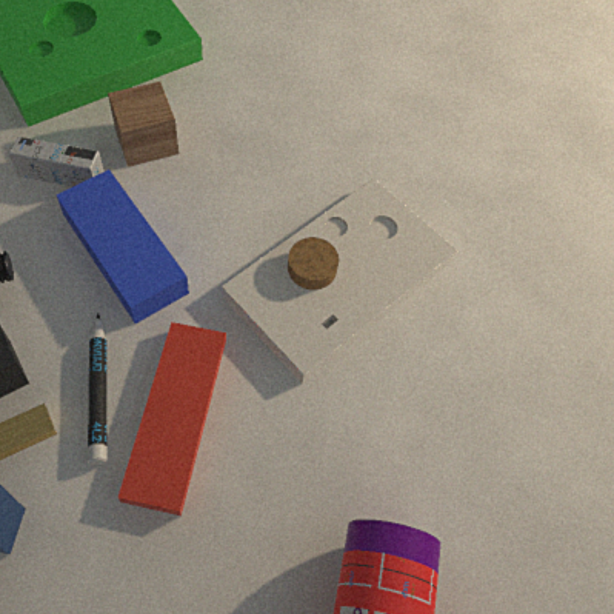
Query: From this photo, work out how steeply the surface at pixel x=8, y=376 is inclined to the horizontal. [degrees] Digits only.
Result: 89
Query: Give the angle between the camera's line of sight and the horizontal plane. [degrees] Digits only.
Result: 62
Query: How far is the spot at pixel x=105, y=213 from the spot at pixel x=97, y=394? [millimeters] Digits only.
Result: 121
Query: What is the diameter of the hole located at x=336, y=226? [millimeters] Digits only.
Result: 16
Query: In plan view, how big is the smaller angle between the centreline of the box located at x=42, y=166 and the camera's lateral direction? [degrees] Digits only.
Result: 10
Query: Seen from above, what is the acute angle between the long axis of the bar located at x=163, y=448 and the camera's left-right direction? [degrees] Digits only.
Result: 80
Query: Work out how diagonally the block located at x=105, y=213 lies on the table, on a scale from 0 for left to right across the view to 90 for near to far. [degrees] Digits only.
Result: 54
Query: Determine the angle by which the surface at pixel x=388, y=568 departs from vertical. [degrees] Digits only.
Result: 81
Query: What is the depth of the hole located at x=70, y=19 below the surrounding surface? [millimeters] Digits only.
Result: 9
